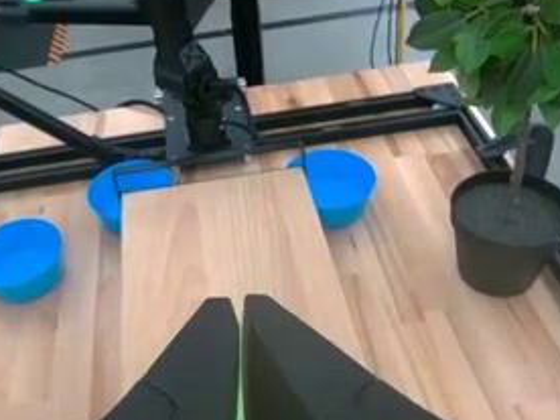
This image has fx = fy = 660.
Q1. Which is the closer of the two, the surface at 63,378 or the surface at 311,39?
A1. the surface at 63,378

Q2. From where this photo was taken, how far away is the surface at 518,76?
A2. 20.3 inches

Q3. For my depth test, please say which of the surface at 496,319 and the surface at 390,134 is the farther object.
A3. the surface at 390,134

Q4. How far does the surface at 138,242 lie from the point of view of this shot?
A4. 25.1 inches

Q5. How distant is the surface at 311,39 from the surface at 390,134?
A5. 76.3 inches

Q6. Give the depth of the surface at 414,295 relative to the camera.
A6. 30.4 inches

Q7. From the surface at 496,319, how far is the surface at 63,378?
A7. 18.5 inches

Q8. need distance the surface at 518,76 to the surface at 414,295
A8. 12.7 inches

